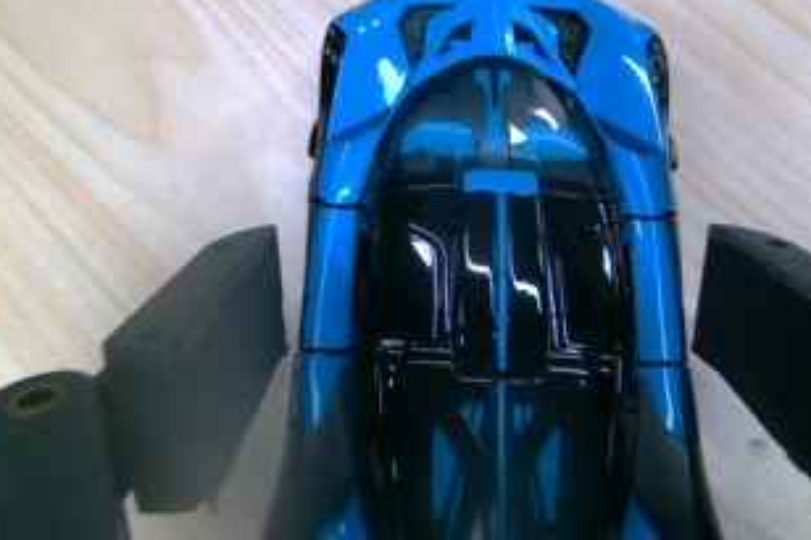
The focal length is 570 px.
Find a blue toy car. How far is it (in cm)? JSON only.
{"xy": [496, 414], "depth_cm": 7.2}
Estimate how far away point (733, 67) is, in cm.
13.6
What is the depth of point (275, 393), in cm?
9.7
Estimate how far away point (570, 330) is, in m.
0.075
